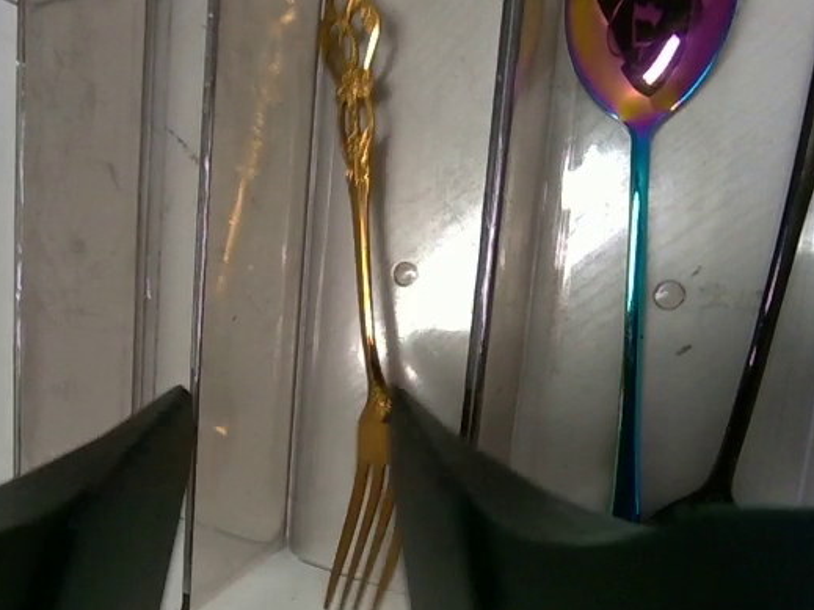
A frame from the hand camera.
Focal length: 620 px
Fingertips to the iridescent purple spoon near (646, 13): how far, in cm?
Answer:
13.0 centimeters
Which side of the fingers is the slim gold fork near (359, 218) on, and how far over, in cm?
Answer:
right: 2.0 centimeters
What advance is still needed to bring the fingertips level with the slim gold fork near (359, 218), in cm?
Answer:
8.0 centimeters
